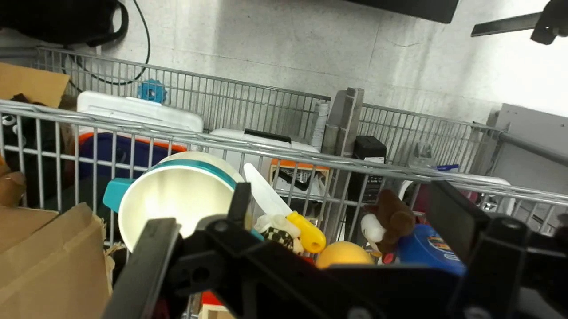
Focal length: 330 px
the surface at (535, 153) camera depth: 0.838 m
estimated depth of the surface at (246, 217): 0.128 m
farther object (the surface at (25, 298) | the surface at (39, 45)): The surface at (39, 45)
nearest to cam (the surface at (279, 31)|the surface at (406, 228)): The surface at (406, 228)
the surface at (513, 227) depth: 0.113 m
